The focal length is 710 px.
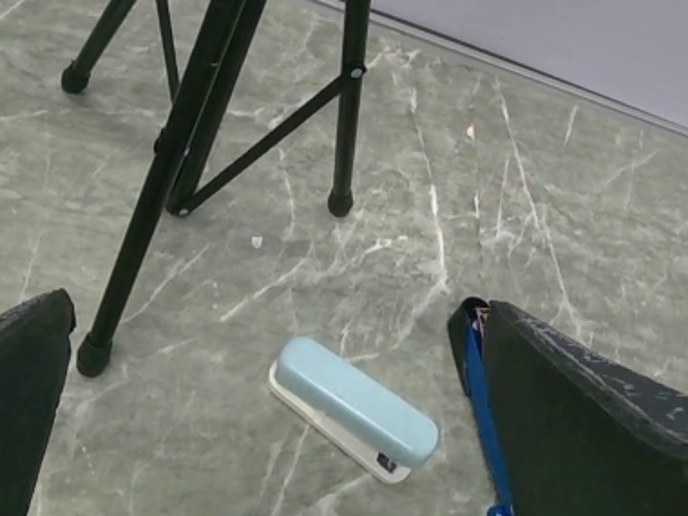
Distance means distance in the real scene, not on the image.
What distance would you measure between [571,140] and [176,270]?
42.3 centimetres

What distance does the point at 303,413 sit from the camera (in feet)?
1.44

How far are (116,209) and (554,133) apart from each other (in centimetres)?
42.9

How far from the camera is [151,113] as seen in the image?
1.708ft

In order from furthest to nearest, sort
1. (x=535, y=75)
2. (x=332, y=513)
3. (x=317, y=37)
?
(x=535, y=75)
(x=317, y=37)
(x=332, y=513)

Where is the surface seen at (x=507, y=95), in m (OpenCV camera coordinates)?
(0.160, -0.160, 0.697)

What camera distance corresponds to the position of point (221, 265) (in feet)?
1.56

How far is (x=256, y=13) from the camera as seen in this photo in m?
0.34

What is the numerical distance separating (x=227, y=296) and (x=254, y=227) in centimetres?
6.1

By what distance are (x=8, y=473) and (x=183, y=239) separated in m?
0.37

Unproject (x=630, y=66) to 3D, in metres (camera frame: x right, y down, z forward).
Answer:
(0.294, -0.198, 0.735)

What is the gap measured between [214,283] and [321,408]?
0.366 feet

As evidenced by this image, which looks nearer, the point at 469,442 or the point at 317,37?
the point at 469,442

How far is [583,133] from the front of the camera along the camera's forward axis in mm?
708

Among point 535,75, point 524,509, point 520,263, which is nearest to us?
point 524,509

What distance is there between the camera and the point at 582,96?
753mm

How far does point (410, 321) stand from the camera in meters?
0.51

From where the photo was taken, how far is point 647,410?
0.298 ft

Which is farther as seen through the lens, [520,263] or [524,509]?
[520,263]

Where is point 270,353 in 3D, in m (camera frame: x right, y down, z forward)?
(-0.047, 0.061, 0.457)

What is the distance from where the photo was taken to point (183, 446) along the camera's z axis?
0.41 metres

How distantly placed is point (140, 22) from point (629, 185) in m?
0.47

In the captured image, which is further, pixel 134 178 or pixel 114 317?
pixel 134 178
